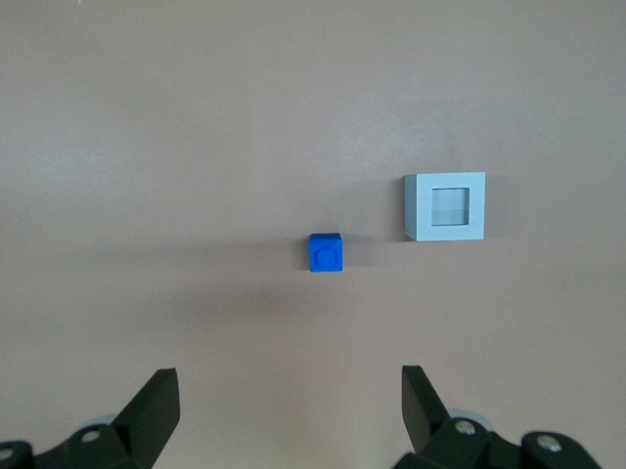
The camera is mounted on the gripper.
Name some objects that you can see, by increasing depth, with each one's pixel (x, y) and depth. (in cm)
light blue square block: [442, 206], 50.9 cm
blue cube: [326, 254], 51.9 cm

